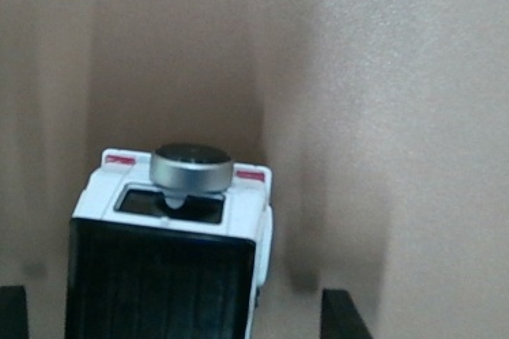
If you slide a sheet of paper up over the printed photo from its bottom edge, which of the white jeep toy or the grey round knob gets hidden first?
The white jeep toy
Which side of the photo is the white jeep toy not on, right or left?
Right
